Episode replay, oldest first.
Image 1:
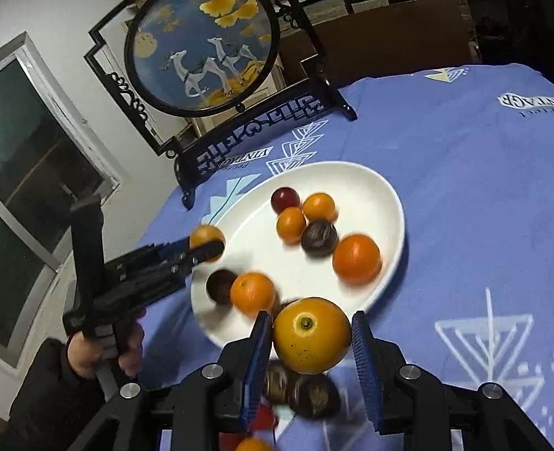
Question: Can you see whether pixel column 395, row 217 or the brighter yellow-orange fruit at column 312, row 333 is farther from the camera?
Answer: pixel column 395, row 217

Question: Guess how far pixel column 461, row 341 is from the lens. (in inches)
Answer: 6.6 in

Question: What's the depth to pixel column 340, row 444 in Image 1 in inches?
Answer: 6.4 in

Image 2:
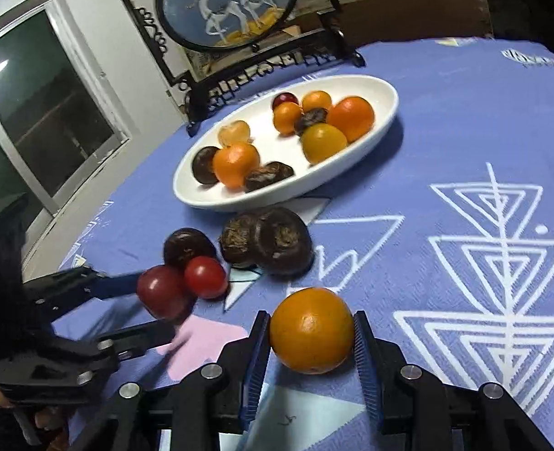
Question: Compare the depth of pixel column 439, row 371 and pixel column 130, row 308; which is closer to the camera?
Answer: pixel column 439, row 371

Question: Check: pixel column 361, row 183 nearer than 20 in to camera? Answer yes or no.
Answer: yes

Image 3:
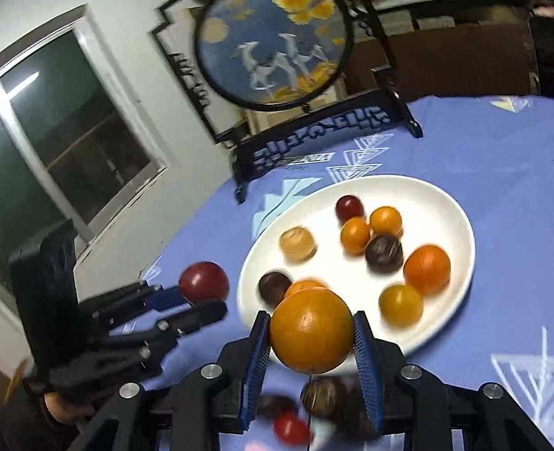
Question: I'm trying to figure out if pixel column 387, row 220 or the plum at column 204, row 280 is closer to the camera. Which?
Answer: the plum at column 204, row 280

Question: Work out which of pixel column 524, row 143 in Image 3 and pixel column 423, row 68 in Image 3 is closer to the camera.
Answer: pixel column 524, row 143 in Image 3

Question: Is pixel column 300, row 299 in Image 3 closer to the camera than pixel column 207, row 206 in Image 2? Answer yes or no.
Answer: yes

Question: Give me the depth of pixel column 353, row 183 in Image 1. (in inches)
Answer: 12.7 in

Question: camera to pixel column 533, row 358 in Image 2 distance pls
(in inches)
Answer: 2.9 in

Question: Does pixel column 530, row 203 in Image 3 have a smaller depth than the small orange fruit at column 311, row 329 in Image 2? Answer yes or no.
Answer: no

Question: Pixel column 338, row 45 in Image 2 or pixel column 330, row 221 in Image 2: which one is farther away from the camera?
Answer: pixel column 338, row 45 in Image 2

